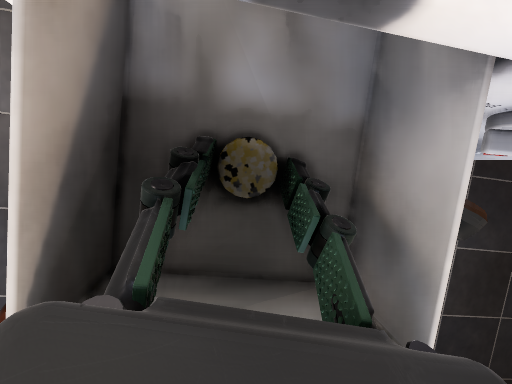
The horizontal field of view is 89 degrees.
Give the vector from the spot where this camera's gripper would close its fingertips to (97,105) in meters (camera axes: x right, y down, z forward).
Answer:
(-0.082, -0.037, -0.027)

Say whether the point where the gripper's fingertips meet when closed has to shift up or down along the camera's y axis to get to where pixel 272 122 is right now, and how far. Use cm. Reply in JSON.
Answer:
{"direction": "up", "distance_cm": 4.1}

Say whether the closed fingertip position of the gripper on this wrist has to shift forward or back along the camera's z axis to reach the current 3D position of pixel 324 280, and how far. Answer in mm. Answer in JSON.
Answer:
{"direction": "back", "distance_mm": 61}

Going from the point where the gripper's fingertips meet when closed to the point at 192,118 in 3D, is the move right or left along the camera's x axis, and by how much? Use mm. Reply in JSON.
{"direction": "left", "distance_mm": 40}

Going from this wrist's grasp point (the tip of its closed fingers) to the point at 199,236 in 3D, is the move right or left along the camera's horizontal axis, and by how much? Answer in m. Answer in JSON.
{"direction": "left", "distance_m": 0.038}

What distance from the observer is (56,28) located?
0.103 meters

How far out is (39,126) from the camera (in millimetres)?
100

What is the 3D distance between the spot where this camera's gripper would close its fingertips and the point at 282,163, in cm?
3.8

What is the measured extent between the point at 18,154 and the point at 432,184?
0.180m

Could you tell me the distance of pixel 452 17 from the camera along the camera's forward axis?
2.97 inches

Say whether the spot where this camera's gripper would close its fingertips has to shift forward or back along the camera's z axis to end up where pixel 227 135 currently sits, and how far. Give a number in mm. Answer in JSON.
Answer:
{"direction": "forward", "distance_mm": 19}

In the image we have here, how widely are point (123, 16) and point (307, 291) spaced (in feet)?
0.734

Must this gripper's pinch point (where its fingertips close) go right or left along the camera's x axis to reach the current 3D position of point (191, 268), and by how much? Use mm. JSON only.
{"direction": "left", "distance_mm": 44}

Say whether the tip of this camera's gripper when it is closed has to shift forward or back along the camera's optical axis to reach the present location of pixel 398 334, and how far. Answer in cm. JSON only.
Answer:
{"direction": "back", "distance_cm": 2.5}

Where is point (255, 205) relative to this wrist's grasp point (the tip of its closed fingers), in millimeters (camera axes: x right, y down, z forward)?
(4, 21, 28)

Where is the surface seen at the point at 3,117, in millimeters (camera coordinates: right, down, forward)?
(-781, -230, 803)

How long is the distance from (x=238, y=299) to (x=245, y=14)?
7.65 inches

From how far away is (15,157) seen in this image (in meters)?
0.091

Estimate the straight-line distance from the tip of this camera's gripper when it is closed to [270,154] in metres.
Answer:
0.022

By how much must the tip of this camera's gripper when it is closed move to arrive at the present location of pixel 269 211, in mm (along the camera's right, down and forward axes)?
(15, 26, 30)
